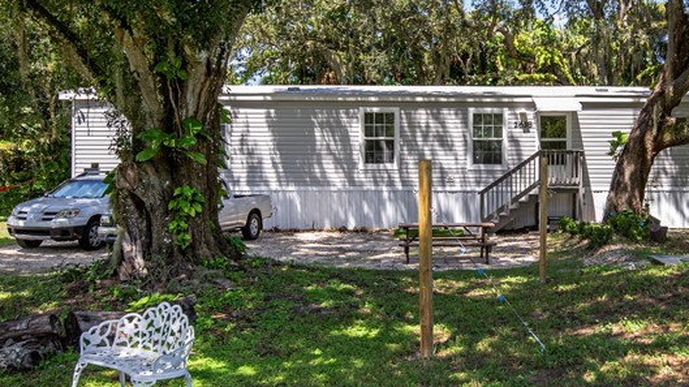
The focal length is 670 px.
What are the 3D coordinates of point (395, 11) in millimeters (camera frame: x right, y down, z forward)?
(1668, -5601, 20453)

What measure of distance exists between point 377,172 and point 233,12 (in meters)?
8.42

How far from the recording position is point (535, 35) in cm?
2103

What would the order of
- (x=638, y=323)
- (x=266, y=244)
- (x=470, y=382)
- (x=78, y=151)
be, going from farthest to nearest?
(x=78, y=151), (x=266, y=244), (x=638, y=323), (x=470, y=382)

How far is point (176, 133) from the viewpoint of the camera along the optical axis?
7.89 meters

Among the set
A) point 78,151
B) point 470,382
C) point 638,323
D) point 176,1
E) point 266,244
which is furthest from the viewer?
point 78,151

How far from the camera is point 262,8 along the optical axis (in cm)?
792

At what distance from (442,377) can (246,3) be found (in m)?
4.69

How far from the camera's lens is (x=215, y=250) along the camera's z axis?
8.12 metres

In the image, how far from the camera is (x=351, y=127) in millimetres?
15487

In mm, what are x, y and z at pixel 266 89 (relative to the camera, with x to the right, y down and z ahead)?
(-1636, -2334, 15371)

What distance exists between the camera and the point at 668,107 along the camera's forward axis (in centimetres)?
1118

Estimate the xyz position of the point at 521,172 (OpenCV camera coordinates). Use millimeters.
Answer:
(4068, -474, 14673)

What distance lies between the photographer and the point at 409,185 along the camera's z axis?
605 inches

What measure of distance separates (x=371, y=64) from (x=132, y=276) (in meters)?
15.2

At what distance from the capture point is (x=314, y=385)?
4.88 metres

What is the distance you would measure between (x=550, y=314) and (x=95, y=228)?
909cm

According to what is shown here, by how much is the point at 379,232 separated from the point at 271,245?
3.03 metres

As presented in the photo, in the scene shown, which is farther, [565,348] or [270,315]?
[270,315]

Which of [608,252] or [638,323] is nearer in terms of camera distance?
[638,323]

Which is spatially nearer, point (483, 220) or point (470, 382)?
point (470, 382)

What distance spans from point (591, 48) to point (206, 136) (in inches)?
629

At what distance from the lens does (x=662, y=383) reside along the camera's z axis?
4.18 meters
